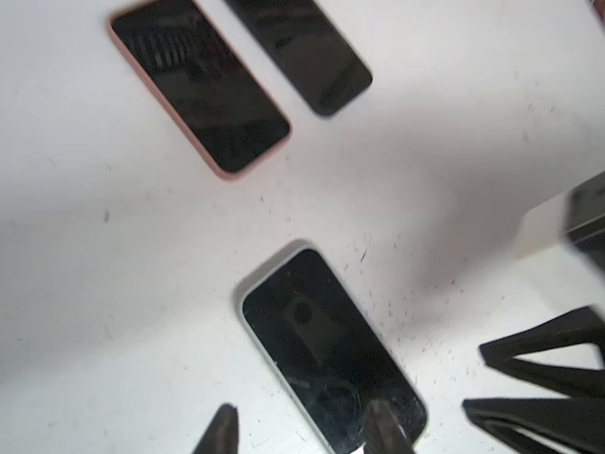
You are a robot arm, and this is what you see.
In the left-right direction, the pink-cased phone at (200, 83) is displaced from the claw by 7.2 cm to the left.
Measured at the fingertips, my distance to the dark phone at (294, 35) is 30.9 cm.
Moving straight along its axis, the tool tip reaches the level of the pink-cased phone at (200, 83) after 23.9 cm.
